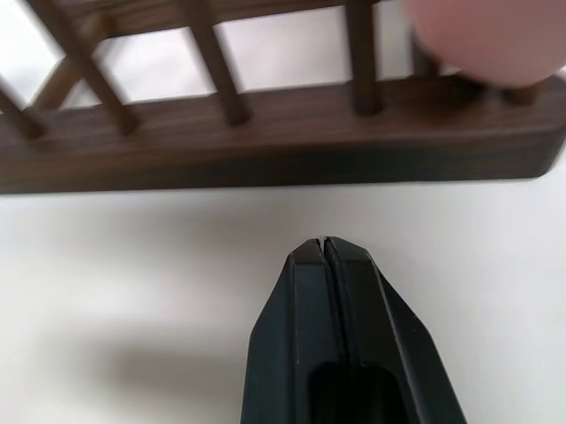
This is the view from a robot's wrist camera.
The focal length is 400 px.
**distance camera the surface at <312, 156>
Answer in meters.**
0.107 m

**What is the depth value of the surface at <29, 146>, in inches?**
5.1 in

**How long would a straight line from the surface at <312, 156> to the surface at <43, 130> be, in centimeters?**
9.1 cm

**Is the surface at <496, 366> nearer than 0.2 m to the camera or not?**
yes

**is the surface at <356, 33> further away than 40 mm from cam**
yes

